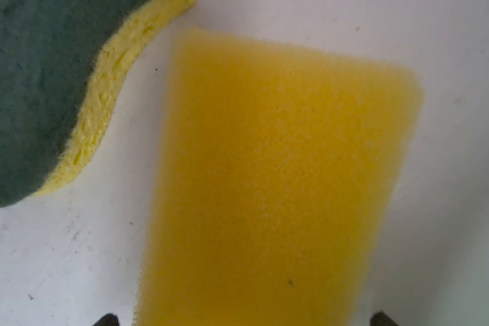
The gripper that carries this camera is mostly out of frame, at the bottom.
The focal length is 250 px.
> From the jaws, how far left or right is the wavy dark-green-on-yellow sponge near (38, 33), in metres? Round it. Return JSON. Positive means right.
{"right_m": -0.07}
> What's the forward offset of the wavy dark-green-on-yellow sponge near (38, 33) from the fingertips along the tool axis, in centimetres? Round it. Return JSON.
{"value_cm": 3}
